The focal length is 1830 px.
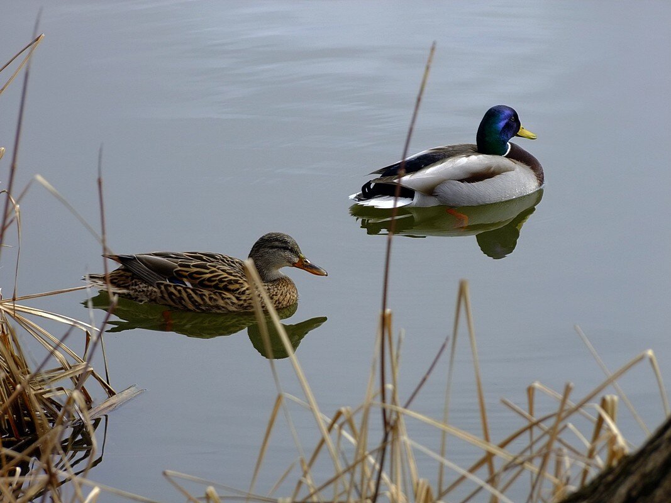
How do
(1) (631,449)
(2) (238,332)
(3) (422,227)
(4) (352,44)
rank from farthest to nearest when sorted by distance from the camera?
(4) (352,44)
(3) (422,227)
(2) (238,332)
(1) (631,449)

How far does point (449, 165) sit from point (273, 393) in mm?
5321

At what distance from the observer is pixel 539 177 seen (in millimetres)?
13992

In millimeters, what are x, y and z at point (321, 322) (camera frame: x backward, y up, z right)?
(-10305, -401, -78)

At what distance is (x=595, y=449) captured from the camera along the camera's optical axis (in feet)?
14.1

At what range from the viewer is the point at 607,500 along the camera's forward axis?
3.50 meters

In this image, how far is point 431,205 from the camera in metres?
14.0

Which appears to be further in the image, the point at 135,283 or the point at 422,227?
the point at 422,227

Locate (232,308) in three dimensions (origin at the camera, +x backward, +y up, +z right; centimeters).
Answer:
(-1100, -34, -62)

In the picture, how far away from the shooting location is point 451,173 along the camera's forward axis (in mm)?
13805

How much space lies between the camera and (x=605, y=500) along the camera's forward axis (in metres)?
3.52

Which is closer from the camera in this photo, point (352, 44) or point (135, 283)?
point (135, 283)

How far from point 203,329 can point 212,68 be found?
24.4 ft

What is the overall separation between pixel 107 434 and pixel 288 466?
2.96ft

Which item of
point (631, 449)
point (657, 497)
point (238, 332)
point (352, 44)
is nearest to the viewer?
point (657, 497)

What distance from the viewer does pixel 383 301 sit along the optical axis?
421 cm

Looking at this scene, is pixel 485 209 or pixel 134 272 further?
pixel 485 209

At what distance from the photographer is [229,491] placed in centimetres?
713

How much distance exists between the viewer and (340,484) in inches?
290

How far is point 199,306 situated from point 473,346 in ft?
21.5

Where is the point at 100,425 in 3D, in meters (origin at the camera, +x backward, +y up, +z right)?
(-8.14, -0.78, -1.05)

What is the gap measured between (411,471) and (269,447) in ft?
10.4

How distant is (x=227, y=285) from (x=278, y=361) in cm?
129
